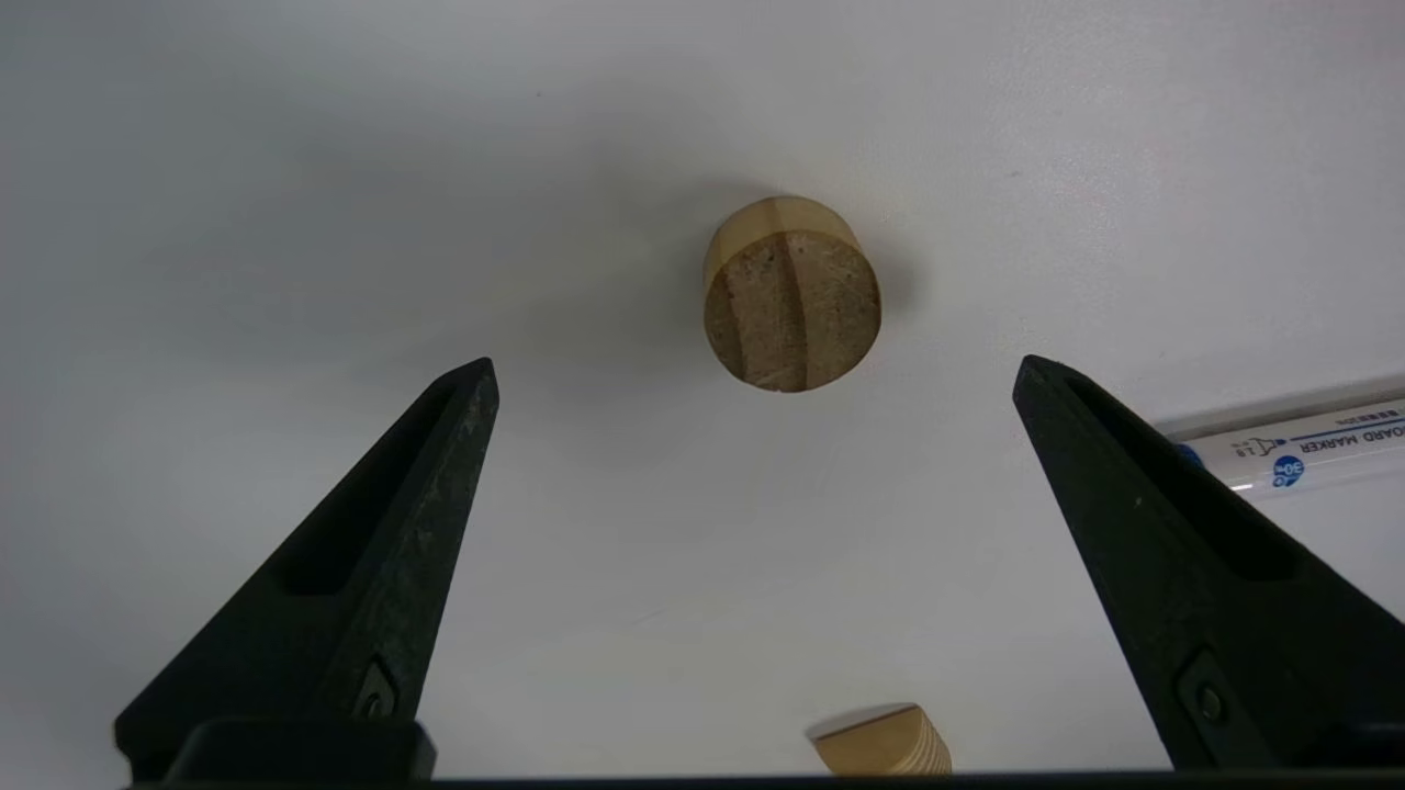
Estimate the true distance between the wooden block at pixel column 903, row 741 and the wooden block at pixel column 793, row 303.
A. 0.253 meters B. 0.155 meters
B
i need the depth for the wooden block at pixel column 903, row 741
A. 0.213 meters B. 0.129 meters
A
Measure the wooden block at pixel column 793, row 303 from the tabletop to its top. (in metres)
0.022 meters
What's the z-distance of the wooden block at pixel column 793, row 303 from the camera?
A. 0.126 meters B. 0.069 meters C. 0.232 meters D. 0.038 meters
A
